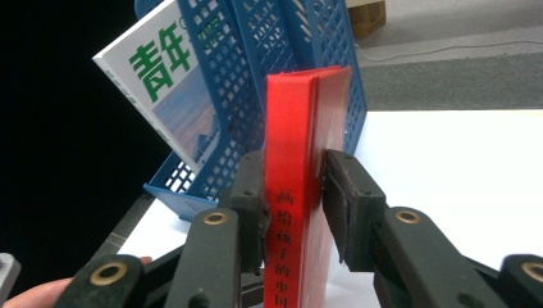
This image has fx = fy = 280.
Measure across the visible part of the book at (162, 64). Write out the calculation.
True size ≈ 16.6 cm
Endpoints: (131, 27), (218, 131)
Size in pixels = sqrt((218 - 131)^2 + (131 - 27)^2) = 136 px
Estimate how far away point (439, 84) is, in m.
1.339
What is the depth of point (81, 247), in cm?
112.8
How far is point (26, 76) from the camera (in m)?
0.925
